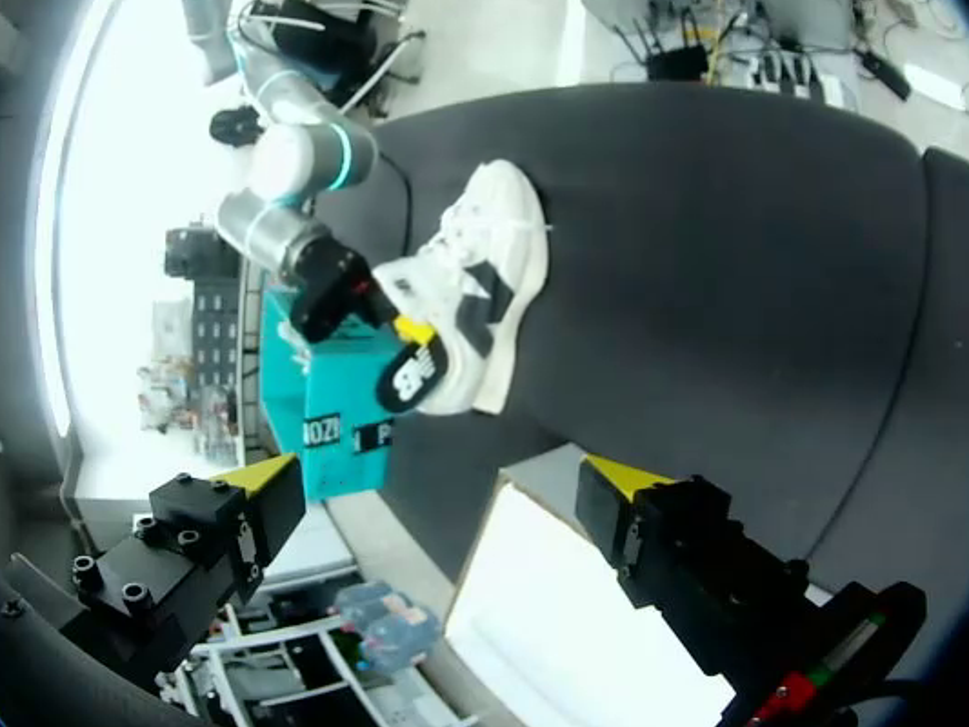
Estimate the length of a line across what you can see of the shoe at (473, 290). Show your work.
True span ≈ 21.4 cm
Edge pixels: (446, 209), (508, 391)
Span in pixels = √((508 - 446)² + (391 - 209)²) = 192 px
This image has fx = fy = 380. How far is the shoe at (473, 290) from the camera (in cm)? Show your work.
Distance from the camera = focal length · true span / span in pixels = 380 · 21.4 / 192 = 42.4 cm
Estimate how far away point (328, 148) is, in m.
0.387
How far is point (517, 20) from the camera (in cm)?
135.5
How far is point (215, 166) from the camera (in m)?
2.545
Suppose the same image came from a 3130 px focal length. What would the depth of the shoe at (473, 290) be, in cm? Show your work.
Distance from the camera = focal length · true span / span in pixels = 3130 · 21.4 / 192 = 348.9 cm
